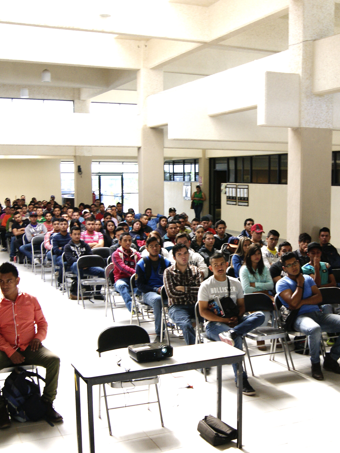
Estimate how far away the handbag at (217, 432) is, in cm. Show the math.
Endpoints: (203, 419), (235, 439)
Real span ≈ 29.4 cm
Span in pixels = √((235 - 203)² + (439 - 419)²) = 38 px
Focal length ≈ 580 px
Distance = focal length × real span / span in pixels = 580 × 29.4 / 38 = 448.7 cm
